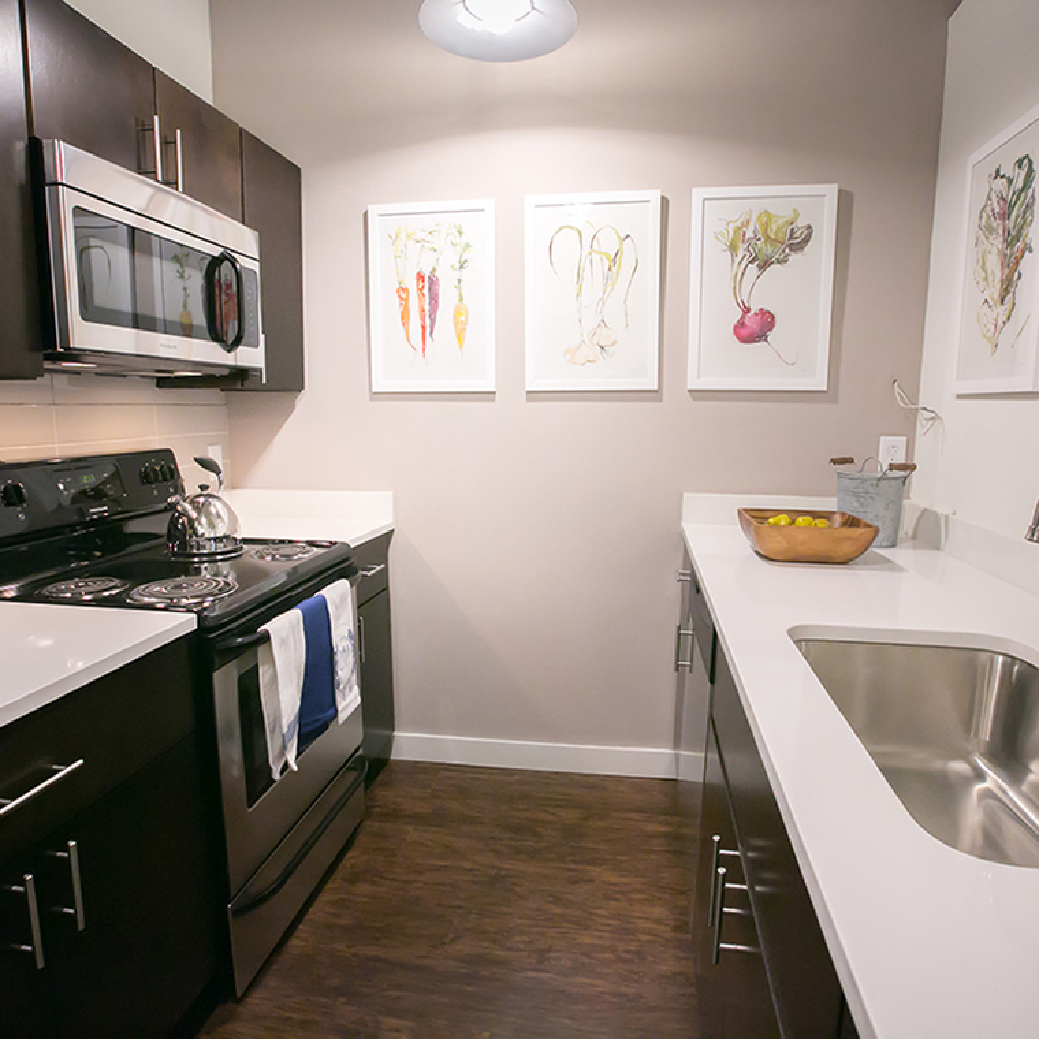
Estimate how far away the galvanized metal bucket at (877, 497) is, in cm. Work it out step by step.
Endpoints: (872, 457), (872, 546)
True span ≈ 24.8 cm
Span in pixels = 546 − 457 = 89 px
Focal length ≈ 720 px
Distance from the camera = focal length × true span ÷ span in pixels = 720 × 24.8 ÷ 89 = 200.6 cm
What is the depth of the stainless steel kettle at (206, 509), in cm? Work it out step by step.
Endpoints: (203, 456), (203, 559)
True span ≈ 26.8 cm
Span in pixels = 559 − 456 = 103 px
Distance from the camera = focal length × true span ÷ span in pixels = 720 × 26.8 ÷ 103 = 187.3 cm
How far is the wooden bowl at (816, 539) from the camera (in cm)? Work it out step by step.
Endpoints: (740, 527), (877, 533)
True span ≈ 32.6 cm
Span in pixels = √((877 − 740)² + (533 − 527)²) = 137 px
Distance from the camera = focal length × true span ÷ span in pixels = 720 × 32.6 ÷ 137 = 171.3 cm
